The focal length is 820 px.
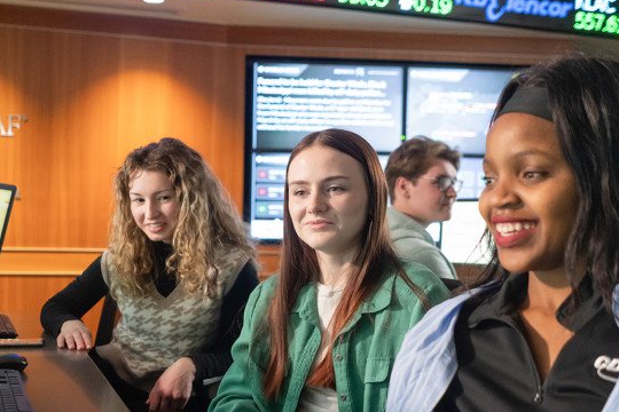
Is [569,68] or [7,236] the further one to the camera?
[7,236]

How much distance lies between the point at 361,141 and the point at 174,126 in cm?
356

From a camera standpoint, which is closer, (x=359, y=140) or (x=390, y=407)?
(x=390, y=407)

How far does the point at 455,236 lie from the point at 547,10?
167cm

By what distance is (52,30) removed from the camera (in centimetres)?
513

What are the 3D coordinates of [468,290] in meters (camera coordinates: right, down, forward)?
(0.28, 0.15, 1.43)

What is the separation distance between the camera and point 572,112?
118 cm

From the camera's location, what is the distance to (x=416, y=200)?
3572 mm

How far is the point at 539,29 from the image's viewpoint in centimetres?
474

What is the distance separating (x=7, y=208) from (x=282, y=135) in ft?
8.05

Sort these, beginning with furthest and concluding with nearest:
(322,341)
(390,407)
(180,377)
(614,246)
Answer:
(180,377) → (322,341) → (390,407) → (614,246)

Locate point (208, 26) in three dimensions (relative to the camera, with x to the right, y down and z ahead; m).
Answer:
(-0.68, -1.20, 5.43)

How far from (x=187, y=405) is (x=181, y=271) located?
47 cm

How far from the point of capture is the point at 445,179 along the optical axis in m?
3.60

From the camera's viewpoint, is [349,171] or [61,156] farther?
[61,156]

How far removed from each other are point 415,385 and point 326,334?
22.2 inches

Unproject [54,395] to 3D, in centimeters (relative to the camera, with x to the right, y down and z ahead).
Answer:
(-58, 43, 186)

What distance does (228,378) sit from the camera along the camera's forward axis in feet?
6.39

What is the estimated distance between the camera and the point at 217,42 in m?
5.45

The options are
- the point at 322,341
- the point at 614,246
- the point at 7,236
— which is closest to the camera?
the point at 614,246

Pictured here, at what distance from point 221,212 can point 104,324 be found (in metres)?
0.67

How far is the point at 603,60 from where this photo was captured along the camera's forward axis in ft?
4.08

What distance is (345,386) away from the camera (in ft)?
5.81
